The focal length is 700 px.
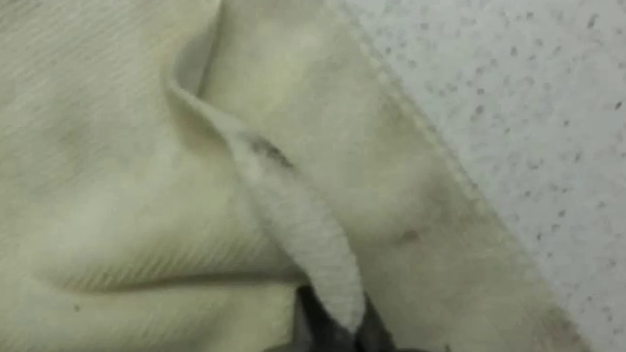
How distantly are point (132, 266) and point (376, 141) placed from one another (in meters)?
0.07

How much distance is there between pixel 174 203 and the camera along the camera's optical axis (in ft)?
0.57

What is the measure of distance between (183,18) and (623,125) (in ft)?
0.40

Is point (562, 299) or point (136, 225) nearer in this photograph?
point (136, 225)

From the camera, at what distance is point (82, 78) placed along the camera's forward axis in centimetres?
17.7

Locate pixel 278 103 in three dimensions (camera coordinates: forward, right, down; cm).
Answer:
(18.9, -1.0, -1.9)

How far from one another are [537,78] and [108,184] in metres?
0.12

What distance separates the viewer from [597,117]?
207 millimetres

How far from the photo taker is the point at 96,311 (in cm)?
17.0

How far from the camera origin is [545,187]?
0.21m

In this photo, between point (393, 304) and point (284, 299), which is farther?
point (393, 304)

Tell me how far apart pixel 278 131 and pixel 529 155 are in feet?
0.23

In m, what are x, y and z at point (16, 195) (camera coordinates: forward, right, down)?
(0.175, -0.078, 0.005)

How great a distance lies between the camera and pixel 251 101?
189 millimetres

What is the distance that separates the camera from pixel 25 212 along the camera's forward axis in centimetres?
17.5

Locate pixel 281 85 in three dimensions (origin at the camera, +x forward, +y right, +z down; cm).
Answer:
(18.9, -0.9, -2.4)

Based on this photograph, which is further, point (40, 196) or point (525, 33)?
point (525, 33)

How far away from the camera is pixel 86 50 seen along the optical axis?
177mm

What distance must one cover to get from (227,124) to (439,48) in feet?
0.20

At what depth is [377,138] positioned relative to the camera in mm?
194

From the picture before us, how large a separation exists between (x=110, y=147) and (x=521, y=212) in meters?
0.11
